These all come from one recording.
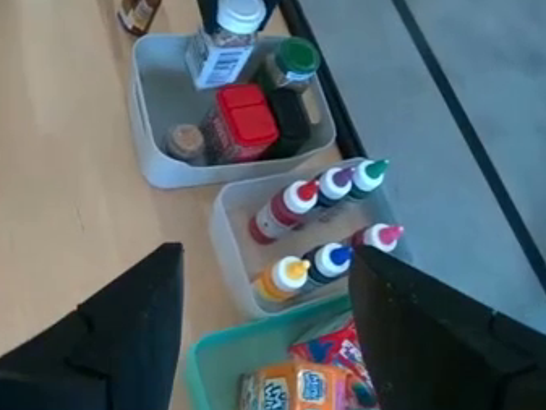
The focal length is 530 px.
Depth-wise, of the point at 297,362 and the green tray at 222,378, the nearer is the point at 297,362.
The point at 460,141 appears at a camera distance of 199 cm.
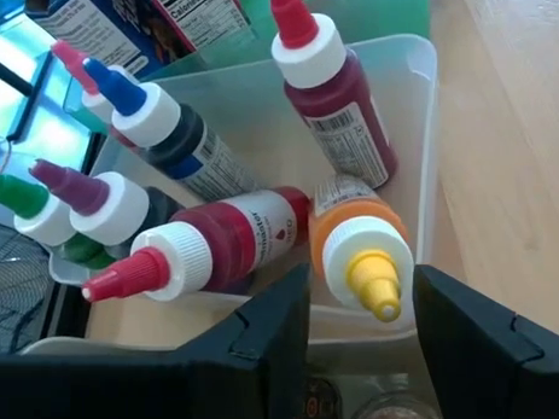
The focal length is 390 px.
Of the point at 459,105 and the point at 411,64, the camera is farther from the point at 459,105.
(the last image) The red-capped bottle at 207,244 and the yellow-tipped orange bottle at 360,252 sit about 6 cm from each other.
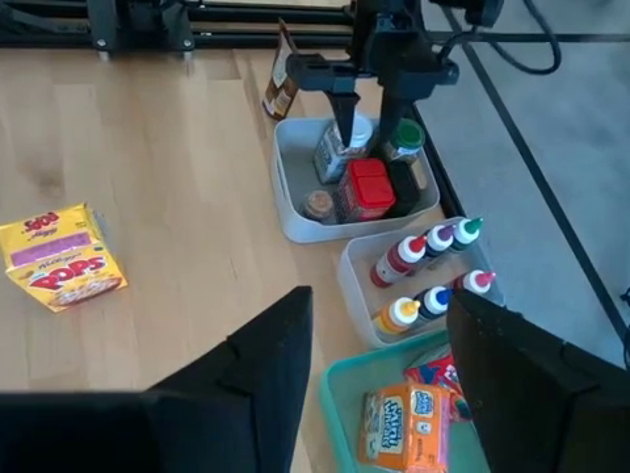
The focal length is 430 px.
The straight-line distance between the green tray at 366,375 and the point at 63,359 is 31 cm.
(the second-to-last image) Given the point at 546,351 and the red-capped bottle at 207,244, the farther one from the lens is the red-capped bottle at 207,244.
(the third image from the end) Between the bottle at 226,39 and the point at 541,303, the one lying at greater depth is the point at 541,303.
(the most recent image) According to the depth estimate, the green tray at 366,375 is 49 cm from the camera.
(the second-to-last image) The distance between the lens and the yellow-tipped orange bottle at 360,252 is 11 cm.
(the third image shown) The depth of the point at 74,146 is 52 cm.
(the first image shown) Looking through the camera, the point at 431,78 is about 206 cm away.
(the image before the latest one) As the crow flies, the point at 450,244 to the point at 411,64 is 9 cm.
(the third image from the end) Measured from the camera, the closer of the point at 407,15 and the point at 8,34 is the point at 8,34.
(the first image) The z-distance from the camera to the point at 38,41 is 53 cm.
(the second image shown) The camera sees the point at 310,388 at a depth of 16 cm.
